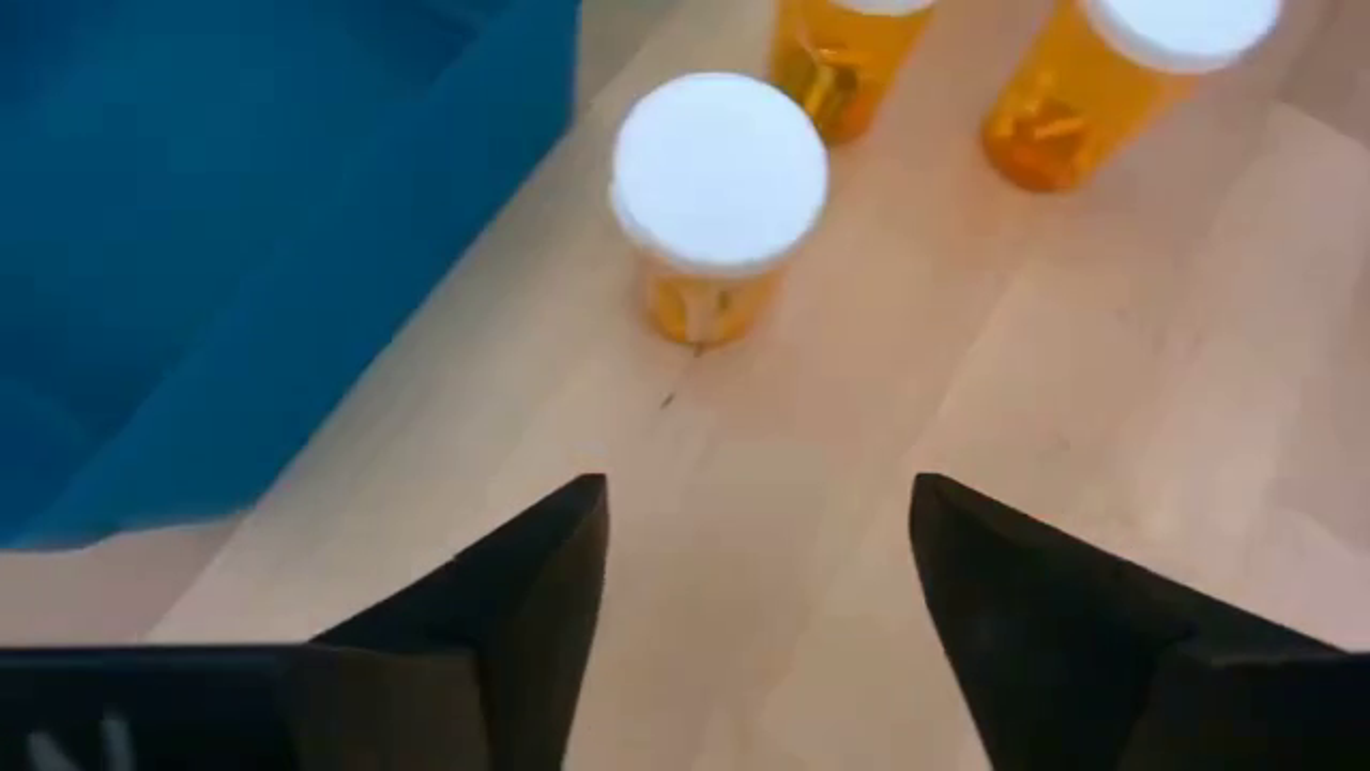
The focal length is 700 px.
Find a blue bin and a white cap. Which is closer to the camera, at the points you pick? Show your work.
Blue bin: pixel (268, 150), depth ≈ 21.8 cm
White cap: pixel (720, 157), depth ≈ 15.7 cm
Compare the depths: 15.7 < 21.8
Closer: white cap
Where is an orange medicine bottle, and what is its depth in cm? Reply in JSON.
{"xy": [1120, 56], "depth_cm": 18.2}
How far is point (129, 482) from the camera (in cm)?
13.6
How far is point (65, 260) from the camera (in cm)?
20.3
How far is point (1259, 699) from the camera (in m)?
0.04
